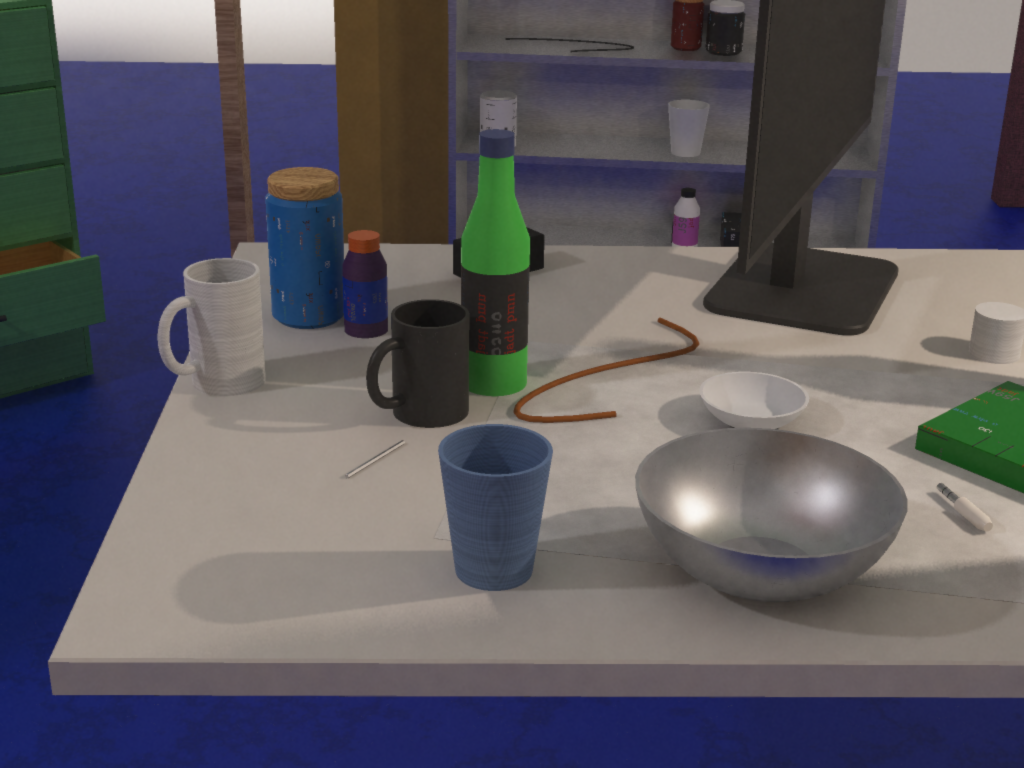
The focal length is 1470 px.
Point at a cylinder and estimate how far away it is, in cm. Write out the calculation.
Position in the image: (997, 333)
Opposite edges: (993, 362), (1002, 303)
Apparent size = √((1002 − 993)² + (362 − 303)²) = 60 px
Real size ≈ 5.9 cm
Distance from the camera = focal length × real size / apparent size = 1470 × 5.9 / 60 = 144.6 cm
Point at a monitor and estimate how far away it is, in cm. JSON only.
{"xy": [792, 159], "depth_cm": 137.1}
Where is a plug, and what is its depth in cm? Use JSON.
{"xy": [967, 509], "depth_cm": 111.8}
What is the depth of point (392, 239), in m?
3.302
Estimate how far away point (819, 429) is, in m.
1.261
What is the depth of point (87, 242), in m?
3.690
